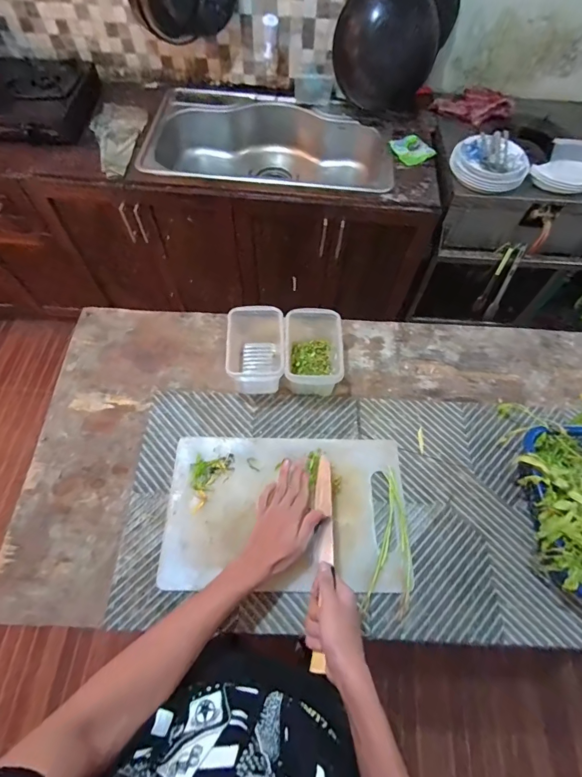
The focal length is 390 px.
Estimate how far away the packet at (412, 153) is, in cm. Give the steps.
Endpoints: (395, 157), (431, 147)
True span ≈ 12.8 cm
Apparent span = √((431 - 395)² + (157 - 147)²) = 37 px
Distance = focal length · true span / apparent span = 390 · 12.8 / 37 = 134.9 cm
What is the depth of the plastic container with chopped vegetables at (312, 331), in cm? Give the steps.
Endpoints: (314, 308), (314, 395)
True span ≈ 17.1 cm
Apparent span = 395 - 308 = 87 px
Distance = focal length · true span / apparent span = 390 · 17.1 / 87 = 76.7 cm
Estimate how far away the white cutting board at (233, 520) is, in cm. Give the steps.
Endpoints: (158, 560), (406, 563)
True span ≈ 42.1 cm
Apparent span = √((406 - 158)² + (563 - 560)²) = 248 px
Distance = focal length · true span / apparent span = 390 · 42.1 / 248 = 66.2 cm
